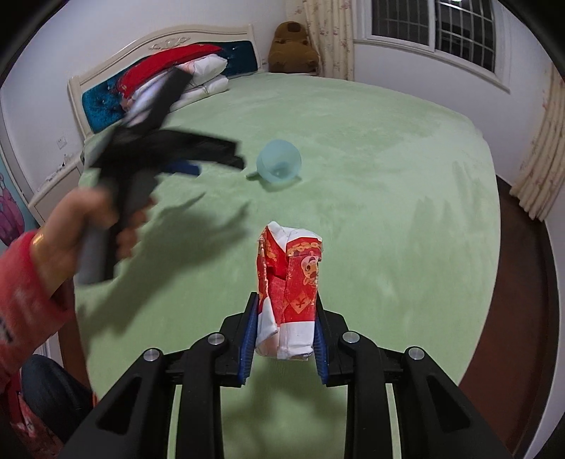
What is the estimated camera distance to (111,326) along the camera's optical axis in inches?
6.67

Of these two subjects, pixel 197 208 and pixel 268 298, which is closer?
pixel 268 298

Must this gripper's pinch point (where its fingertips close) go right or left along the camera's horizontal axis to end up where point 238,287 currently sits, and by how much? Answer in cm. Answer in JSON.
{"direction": "left", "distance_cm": 4.4}

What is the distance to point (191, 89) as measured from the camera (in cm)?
98.1

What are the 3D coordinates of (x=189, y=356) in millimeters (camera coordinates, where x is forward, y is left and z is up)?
(62, 32, -38)

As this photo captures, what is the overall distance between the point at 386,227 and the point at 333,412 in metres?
0.202

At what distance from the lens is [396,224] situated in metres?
0.240

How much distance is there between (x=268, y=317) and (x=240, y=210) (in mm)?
205

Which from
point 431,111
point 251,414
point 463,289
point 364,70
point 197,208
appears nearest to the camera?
point 251,414

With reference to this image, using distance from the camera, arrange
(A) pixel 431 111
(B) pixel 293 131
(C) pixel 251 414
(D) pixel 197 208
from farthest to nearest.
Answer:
1. (A) pixel 431 111
2. (B) pixel 293 131
3. (D) pixel 197 208
4. (C) pixel 251 414

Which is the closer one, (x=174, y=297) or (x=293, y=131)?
(x=174, y=297)

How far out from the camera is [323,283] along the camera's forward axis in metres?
0.195

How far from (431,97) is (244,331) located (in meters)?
2.224

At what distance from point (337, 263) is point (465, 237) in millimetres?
198

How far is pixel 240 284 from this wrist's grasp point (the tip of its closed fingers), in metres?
0.082

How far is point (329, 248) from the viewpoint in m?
0.222

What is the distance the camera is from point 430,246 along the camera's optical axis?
0.215m

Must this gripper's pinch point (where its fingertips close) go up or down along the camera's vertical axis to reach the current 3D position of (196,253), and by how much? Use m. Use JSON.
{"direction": "up", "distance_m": 0.027}

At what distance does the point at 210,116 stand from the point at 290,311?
0.833 metres

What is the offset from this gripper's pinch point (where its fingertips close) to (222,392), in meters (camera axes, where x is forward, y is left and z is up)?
(0.007, 0.049, -0.078)

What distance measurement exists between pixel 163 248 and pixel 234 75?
6.670ft

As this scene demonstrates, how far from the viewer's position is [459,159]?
14.36 inches

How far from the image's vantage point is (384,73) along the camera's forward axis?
1413mm

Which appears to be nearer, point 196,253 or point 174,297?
point 174,297

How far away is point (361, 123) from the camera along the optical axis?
49.6cm

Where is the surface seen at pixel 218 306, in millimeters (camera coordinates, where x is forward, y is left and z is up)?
(185, 60, -55)

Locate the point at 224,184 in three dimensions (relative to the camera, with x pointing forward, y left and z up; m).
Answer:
(0.326, 0.095, 0.097)
